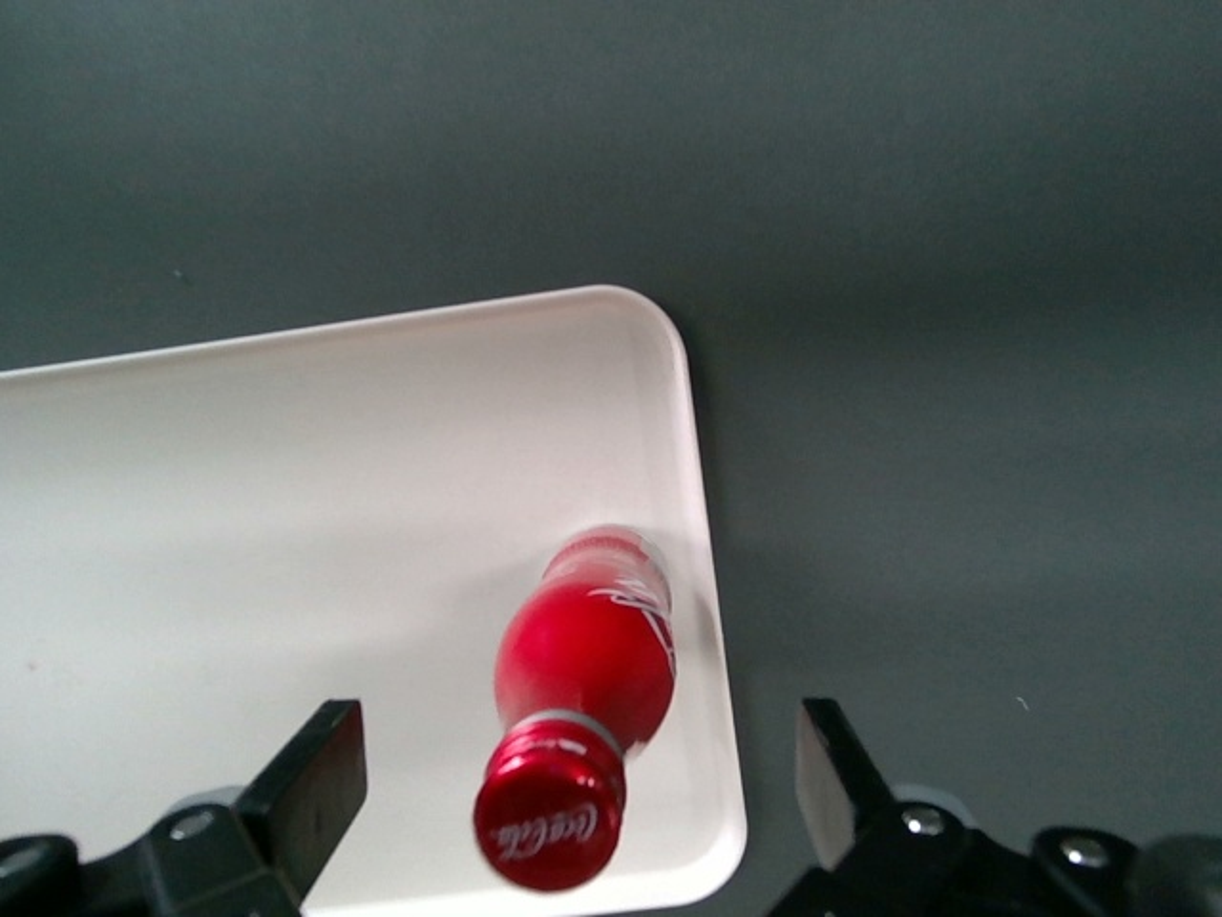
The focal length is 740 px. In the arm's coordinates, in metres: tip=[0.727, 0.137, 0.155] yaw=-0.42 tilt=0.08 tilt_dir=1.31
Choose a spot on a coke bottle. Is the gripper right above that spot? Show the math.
Coke bottle: at (575, 688)
Spot straight below the gripper: (573, 712)
Error right in the picture ≈ -0.001 m
Error up in the picture ≈ 0.000 m
Picture right, in the arm's axes = (cos(yaw), sin(yaw)) = (cos(-0.42), sin(-0.42)) = (0.913, -0.408)
Picture up, in the arm's axes = (-sin(yaw), cos(yaw)) = (0.408, 0.913)
Move = error right × picture right + error up × picture up = -0.001 × (0.913, -0.408) + 0.000 × (0.408, 0.913) = (-0.001, 0.000) m
New position = tip + move = (0.727, 0.137) + (-0.001, 0.000) = (0.726, 0.137) m
Distance to move = √((-0.001)² + 0.000²) = 0.001 m
Lined up (within 0.02 m)? 0.001 < 0.02, so yes
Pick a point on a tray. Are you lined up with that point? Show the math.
Tray: at (289, 499)
Spot straight below the gripper: (573, 712)
Error right in the picture ≈ -0.136 m
Error up in the picture ≈ 0.030 m
Picture right, in the arm's axes = (cos(yaw), sin(yaw)) = (cos(-0.42), sin(-0.42)) = (0.913, -0.408)
Picture up, in the arm's axes = (-sin(yaw), cos(yaw)) = (0.408, 0.913)
Move = error right × picture right + error up × picture up = -0.136 × (0.913, -0.408) + 0.030 × (0.408, 0.913) = (-0.112, 0.083) m
New position = tip + move = (0.727, 0.137) + (-0.112, 0.083) = (0.615, 0.220) m
Distance to move = √((-0.112)² + 0.083²) = 0.139 m
Lined up (within 0.02 m)? 0.139 ≥ 0.02, so no
